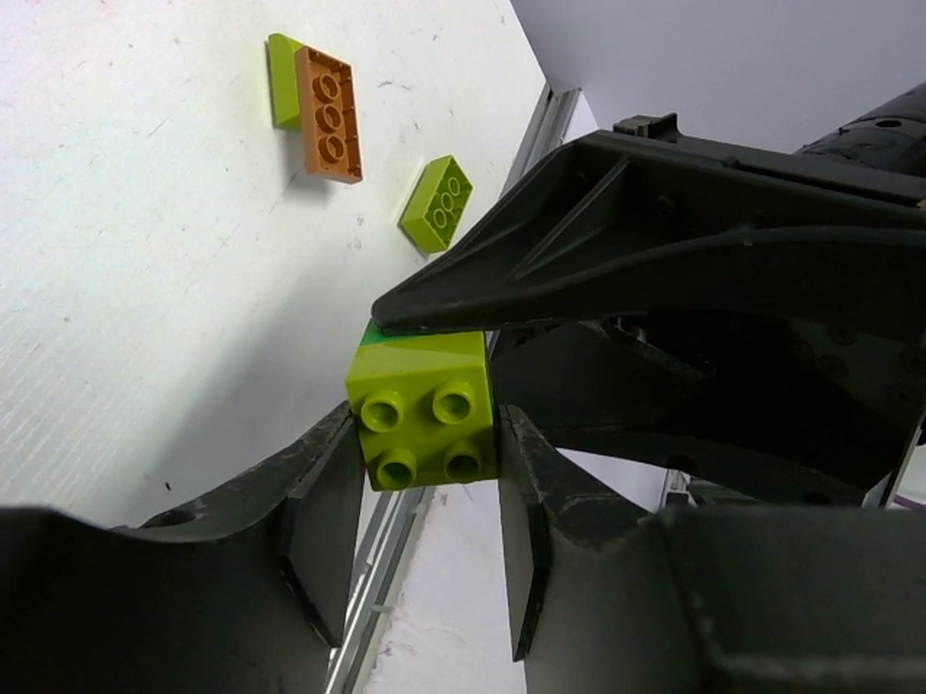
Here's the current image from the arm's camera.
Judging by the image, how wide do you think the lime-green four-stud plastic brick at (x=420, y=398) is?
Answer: 3.1 centimeters
